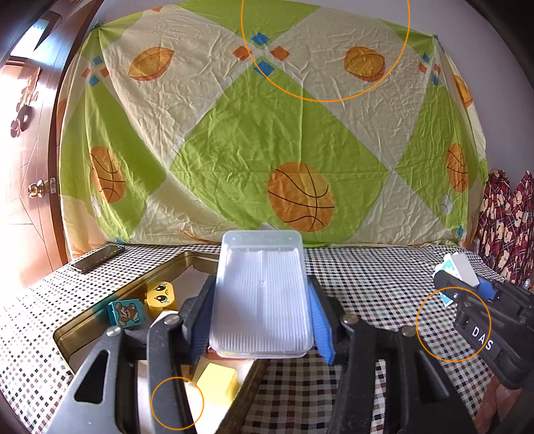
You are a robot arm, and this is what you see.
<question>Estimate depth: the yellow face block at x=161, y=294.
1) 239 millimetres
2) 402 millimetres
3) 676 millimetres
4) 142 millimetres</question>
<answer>1</answer>
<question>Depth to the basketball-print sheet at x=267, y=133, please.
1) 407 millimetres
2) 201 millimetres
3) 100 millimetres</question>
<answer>1</answer>
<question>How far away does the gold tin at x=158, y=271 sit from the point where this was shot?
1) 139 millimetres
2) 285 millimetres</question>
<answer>2</answer>
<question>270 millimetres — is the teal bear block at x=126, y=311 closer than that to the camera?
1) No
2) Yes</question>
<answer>2</answer>
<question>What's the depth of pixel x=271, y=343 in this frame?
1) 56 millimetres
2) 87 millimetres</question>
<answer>2</answer>
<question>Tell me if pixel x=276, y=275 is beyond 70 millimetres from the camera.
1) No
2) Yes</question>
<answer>2</answer>
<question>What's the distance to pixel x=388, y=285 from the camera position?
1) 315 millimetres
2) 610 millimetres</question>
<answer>1</answer>
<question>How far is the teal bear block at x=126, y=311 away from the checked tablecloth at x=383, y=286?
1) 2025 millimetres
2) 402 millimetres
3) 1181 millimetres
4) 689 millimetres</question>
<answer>2</answer>
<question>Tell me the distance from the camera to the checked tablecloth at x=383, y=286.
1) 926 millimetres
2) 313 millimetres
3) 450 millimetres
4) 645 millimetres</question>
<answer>2</answer>
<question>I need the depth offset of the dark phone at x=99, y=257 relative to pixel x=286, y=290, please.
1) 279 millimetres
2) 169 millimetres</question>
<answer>1</answer>
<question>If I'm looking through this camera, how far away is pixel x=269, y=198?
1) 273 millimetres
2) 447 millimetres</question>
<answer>2</answer>
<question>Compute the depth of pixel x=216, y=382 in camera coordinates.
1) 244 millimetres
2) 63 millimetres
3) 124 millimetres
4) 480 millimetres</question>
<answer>3</answer>
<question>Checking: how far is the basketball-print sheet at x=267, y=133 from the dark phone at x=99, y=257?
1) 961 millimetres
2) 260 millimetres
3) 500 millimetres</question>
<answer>3</answer>
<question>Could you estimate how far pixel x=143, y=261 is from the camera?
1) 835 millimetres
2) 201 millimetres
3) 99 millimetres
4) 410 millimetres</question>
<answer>4</answer>
